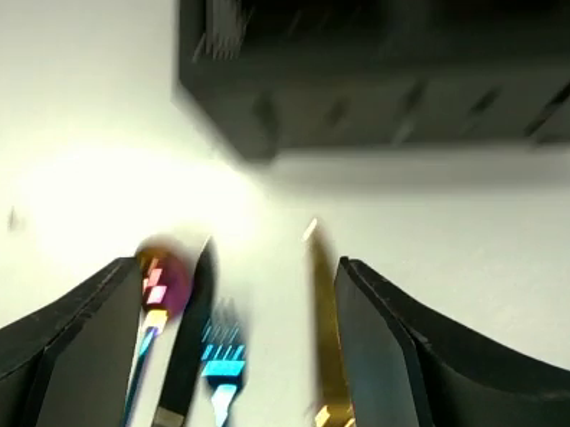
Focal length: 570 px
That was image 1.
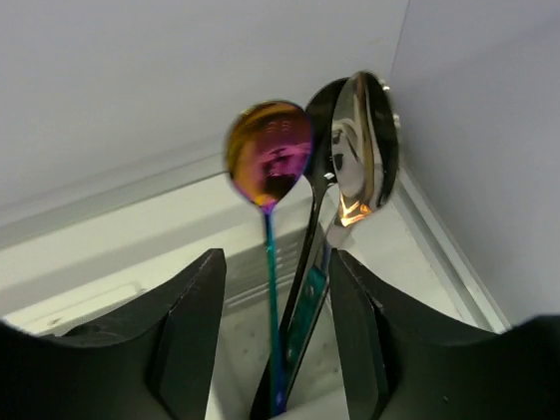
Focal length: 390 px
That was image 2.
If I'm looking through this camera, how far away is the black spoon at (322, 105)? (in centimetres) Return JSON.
{"value_cm": 16.6}
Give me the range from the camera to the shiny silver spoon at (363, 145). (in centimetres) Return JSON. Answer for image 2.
{"value_cm": 16.0}
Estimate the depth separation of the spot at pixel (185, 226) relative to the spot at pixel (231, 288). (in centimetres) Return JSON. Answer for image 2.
{"value_cm": 11.5}
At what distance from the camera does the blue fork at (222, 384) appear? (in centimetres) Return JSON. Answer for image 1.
{"value_cm": 32.7}
